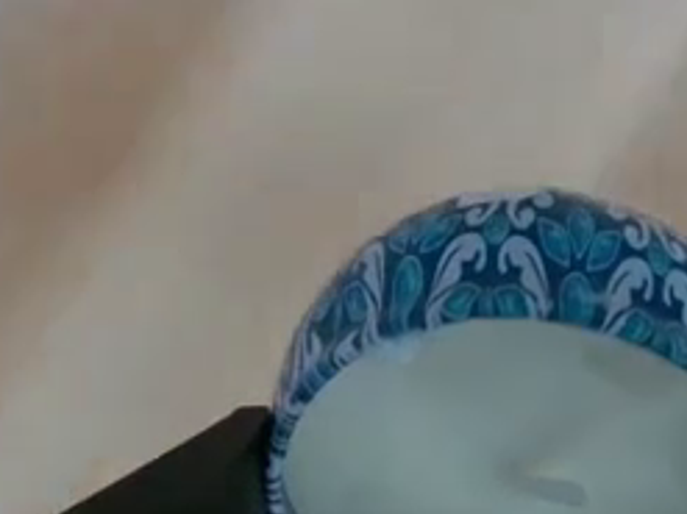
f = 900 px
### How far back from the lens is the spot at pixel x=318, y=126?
20.4 cm

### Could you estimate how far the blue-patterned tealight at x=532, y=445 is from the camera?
9.4 cm

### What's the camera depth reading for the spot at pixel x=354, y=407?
9.4 cm

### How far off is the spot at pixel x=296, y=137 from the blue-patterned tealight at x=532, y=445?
12.2 cm

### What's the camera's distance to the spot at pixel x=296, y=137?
20.3 cm

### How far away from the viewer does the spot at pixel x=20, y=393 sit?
18.8 cm

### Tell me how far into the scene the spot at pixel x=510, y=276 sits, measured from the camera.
8.5 cm

